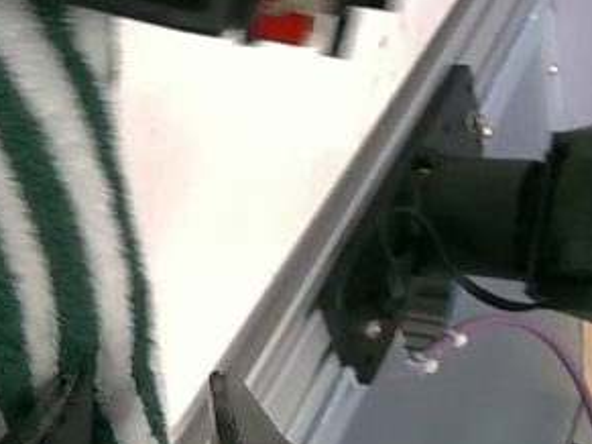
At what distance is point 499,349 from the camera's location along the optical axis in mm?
634

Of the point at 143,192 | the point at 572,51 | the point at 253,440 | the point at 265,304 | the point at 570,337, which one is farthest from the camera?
the point at 570,337

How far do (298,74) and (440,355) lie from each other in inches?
9.45

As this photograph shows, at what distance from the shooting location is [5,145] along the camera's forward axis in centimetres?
13.4

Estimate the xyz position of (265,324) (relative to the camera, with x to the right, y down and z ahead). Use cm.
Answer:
(-1.4, 4.3, 33.5)

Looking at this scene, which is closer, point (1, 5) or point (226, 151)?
point (1, 5)

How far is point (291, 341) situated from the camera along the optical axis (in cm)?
35.4

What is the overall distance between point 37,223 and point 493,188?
0.301 metres

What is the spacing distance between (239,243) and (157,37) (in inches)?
3.55

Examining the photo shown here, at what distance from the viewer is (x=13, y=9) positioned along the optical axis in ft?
0.453

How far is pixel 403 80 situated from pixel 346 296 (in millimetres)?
129

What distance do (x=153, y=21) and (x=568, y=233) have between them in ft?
0.927

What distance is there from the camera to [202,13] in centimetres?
11.9

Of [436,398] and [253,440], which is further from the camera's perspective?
[436,398]

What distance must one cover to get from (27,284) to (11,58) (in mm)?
40

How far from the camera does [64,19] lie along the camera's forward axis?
14.3 cm

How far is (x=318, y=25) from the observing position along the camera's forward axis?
0.119m

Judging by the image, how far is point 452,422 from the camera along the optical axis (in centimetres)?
55.9

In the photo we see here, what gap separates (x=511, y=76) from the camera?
23.37 inches

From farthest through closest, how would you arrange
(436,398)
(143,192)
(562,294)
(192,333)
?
(436,398), (562,294), (192,333), (143,192)

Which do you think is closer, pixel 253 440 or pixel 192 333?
pixel 253 440

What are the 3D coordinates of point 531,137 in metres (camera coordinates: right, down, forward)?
(0.183, -0.066, 0.654)

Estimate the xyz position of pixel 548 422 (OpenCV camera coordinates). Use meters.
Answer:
(0.249, 0.201, 0.819)
